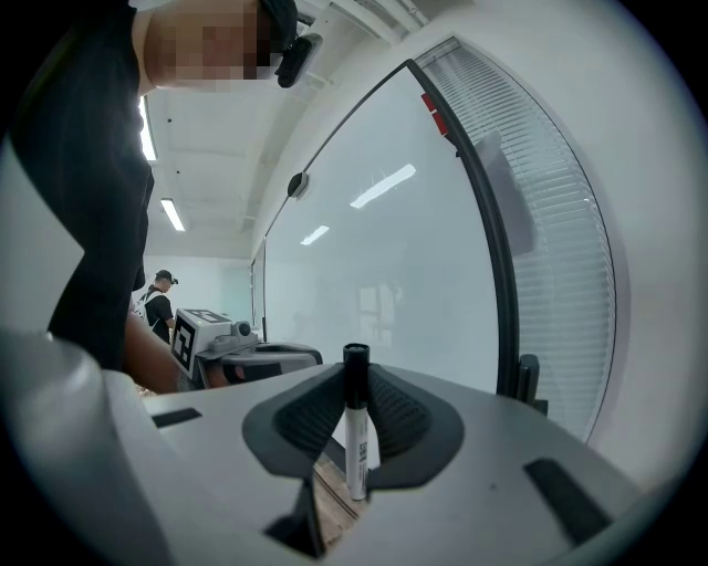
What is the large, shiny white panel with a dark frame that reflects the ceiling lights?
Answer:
A whiteboard
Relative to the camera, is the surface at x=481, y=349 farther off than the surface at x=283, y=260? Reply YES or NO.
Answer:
NO.
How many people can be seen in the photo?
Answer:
Two people can be seen.
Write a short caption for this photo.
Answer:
A gripper holds an upright object in a white room while people in dark caps work nearby.
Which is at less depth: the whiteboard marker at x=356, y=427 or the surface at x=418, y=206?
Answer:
The whiteboard marker at x=356, y=427.
